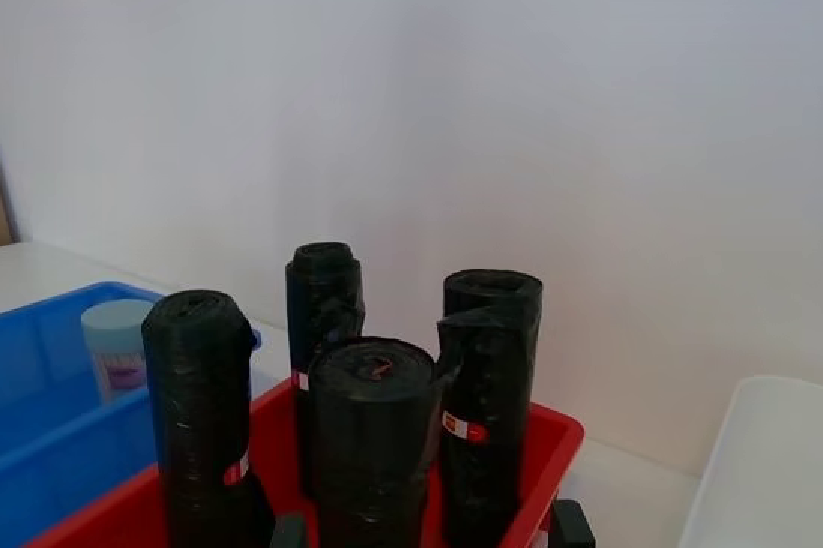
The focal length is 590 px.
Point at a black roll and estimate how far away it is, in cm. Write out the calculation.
Location: (198, 337)
Edge pixels: (158, 460), (246, 449)
Apparent span = √((246 - 158)² + (460 - 449)²) = 89 px
Physical span ≈ 3.6 cm
Distance = focal length · physical span / apparent span = 590 · 3.6 / 89 = 23.9 cm
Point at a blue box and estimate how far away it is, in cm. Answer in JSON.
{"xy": [32, 446], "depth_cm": 30.2}
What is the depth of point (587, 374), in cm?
43.3
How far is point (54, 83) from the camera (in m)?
0.63
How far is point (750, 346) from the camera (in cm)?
36.7
